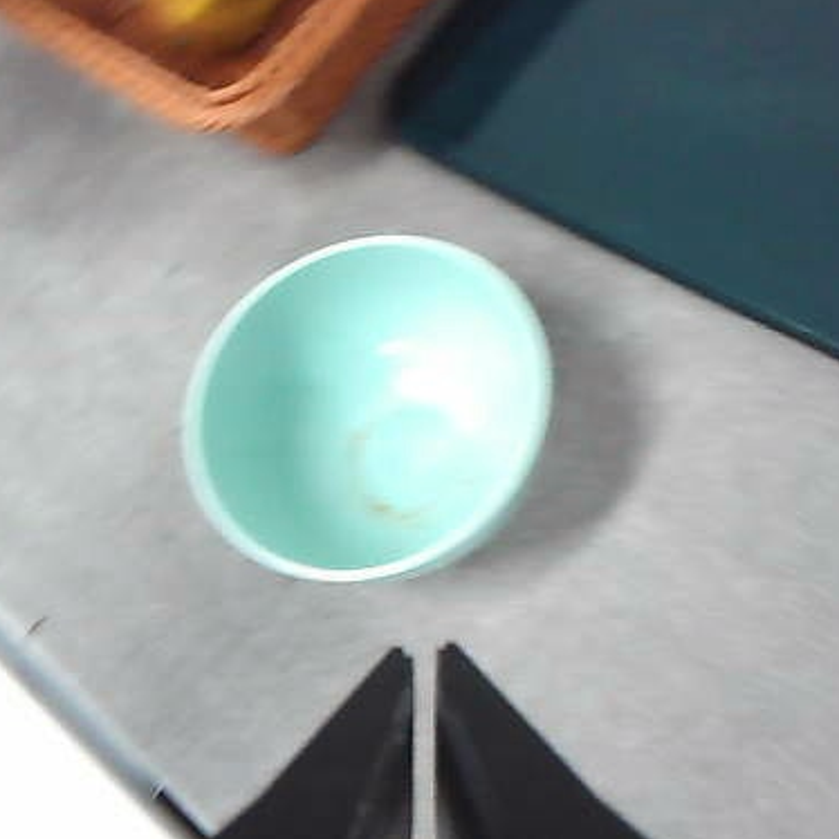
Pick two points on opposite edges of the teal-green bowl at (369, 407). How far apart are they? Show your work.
Real span: about 12.2 cm
Edges: (185, 409), (548, 409)
Span in the image = 548 - 185 = 363 px
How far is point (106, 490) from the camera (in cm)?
40.2
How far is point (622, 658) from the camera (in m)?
0.323
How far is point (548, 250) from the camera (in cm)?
38.8
